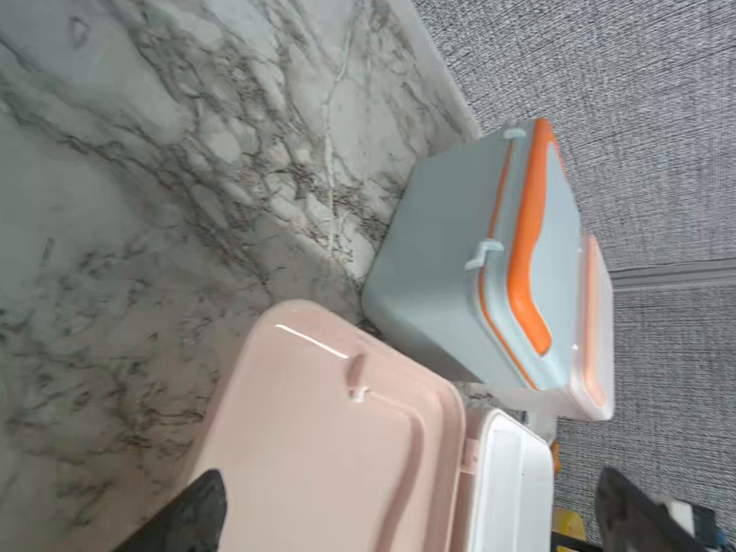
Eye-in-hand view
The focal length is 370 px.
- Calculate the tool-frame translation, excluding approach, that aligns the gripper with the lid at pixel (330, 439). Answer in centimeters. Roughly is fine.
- Shift 4 cm left and 7 cm down.
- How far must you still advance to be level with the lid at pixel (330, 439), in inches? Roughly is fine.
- Roughly 3 in ahead of the tips.
